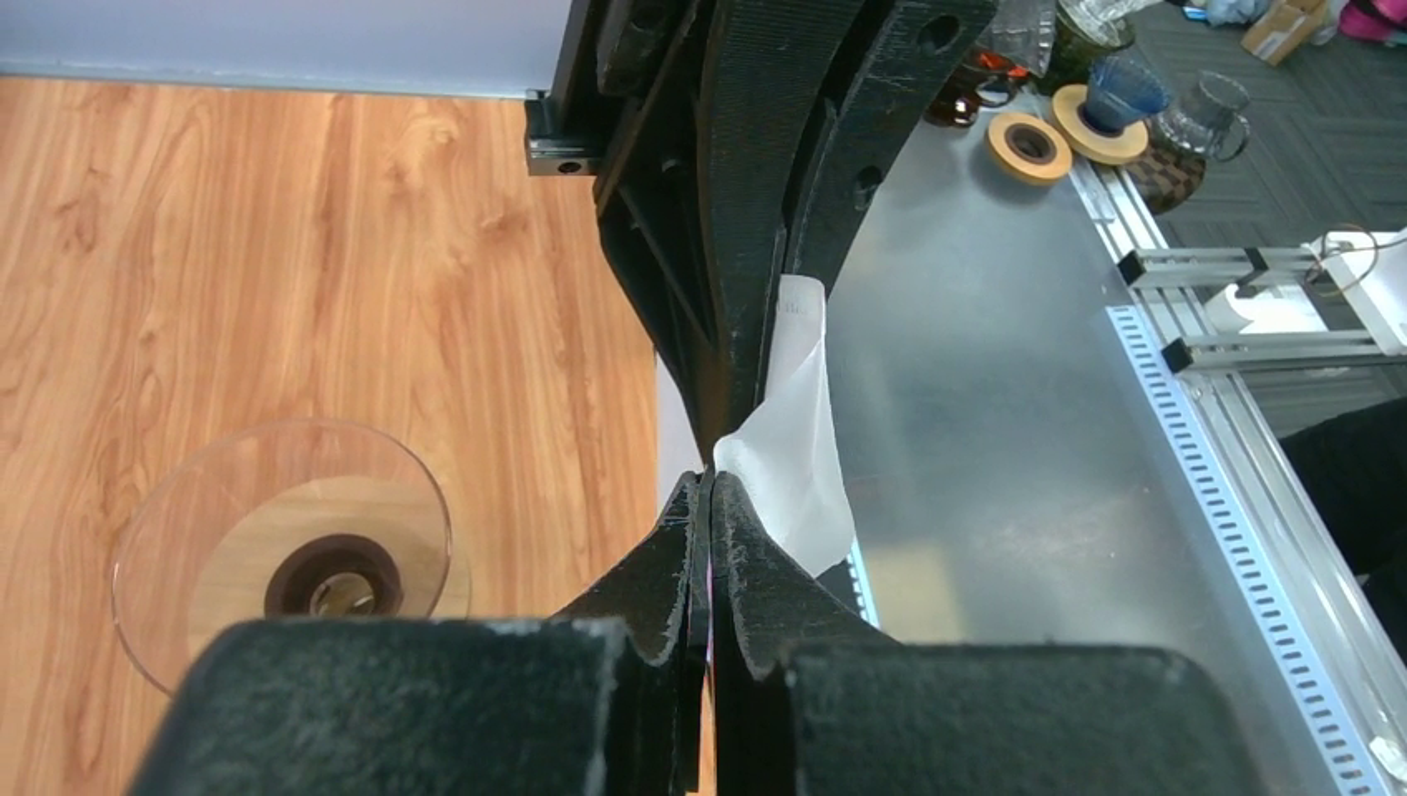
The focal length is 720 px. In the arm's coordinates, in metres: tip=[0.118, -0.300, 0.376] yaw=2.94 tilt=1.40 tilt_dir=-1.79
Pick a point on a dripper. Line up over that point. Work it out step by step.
Dripper: pixel (286, 548)
Where the gripper would land: (619, 703)
Gap right in the image ~ -0.169 m
Gap up in the image ~ 0.046 m
Image right, in the arm's axes = (cos(yaw), sin(yaw)) = (cos(2.94), sin(2.94)) = (-0.980, 0.200)
Image up, in the arm's axes = (-sin(yaw), cos(yaw)) = (-0.200, -0.980)
Move = gap right * image right + gap up * image up = -0.169 * (-0.980, 0.200) + 0.046 * (-0.200, -0.980) = (0.156, -0.079) m
Goal = tip + move = (0.118, -0.300) + (0.156, -0.079) = (0.274, -0.379) m
Length of the move = sqrt(0.156**2 + (-0.079)**2) = 0.175 m
Lined up already (within 0.02 m)? 0.175 >= 0.02, so no
